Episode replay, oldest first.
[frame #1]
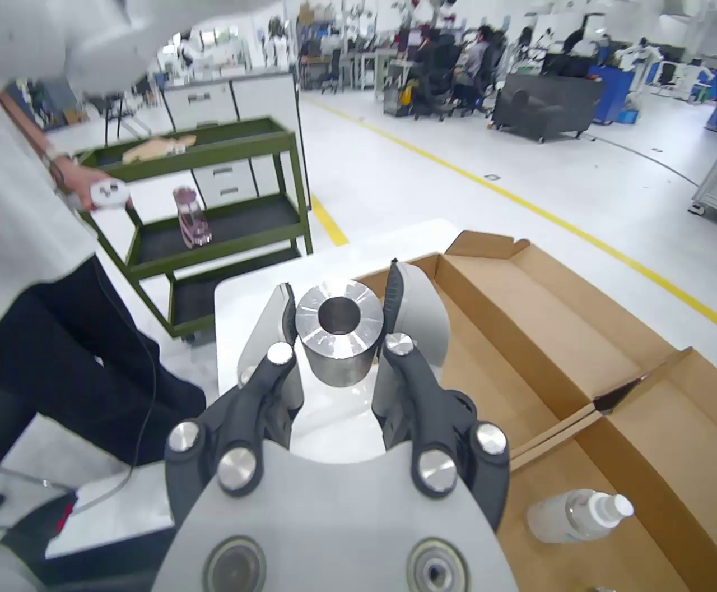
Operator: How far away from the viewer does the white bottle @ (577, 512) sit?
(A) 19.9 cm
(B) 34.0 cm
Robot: (A)
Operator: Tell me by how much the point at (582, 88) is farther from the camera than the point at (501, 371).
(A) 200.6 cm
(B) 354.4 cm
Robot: (A)
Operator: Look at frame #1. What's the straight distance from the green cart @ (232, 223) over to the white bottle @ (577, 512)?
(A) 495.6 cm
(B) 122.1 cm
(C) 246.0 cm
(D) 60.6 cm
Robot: (B)
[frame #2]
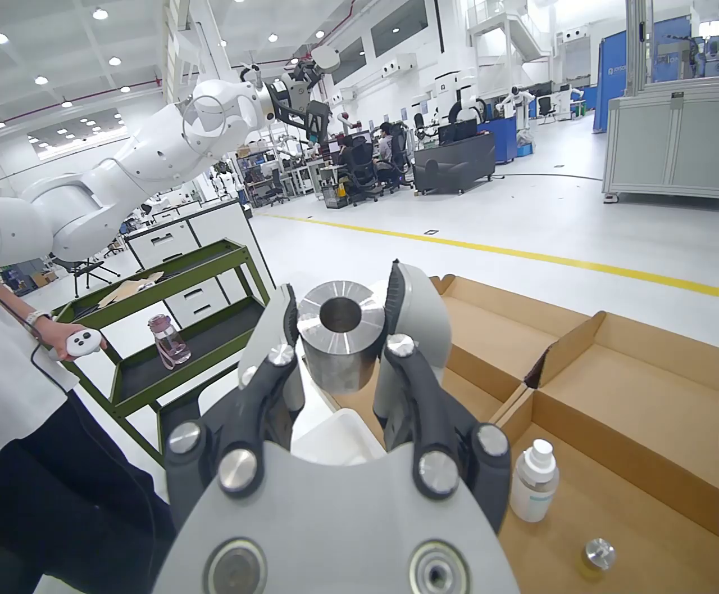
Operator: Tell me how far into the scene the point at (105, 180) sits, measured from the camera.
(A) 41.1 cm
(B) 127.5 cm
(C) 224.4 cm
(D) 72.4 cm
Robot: (A)
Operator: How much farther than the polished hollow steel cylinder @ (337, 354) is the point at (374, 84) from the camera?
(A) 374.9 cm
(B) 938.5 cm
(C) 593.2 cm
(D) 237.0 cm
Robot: (C)
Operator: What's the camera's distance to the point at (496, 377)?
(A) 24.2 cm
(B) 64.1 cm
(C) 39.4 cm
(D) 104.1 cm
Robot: (C)
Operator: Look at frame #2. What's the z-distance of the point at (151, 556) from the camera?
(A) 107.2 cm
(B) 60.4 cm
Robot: (B)
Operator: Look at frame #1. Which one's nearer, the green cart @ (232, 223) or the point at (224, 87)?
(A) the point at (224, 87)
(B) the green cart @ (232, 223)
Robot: (B)
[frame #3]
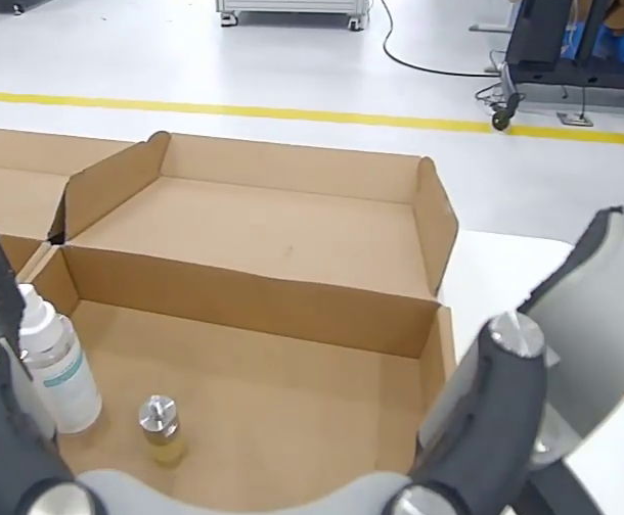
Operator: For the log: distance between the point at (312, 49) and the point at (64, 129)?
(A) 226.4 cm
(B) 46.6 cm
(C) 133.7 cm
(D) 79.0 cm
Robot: (C)
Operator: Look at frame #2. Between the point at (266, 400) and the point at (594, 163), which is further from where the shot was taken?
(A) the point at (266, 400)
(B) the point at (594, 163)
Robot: (B)
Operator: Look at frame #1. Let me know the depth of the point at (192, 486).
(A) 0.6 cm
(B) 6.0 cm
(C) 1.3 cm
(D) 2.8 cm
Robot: (B)
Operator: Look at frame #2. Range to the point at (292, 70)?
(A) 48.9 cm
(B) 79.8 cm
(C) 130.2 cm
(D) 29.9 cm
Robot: (A)
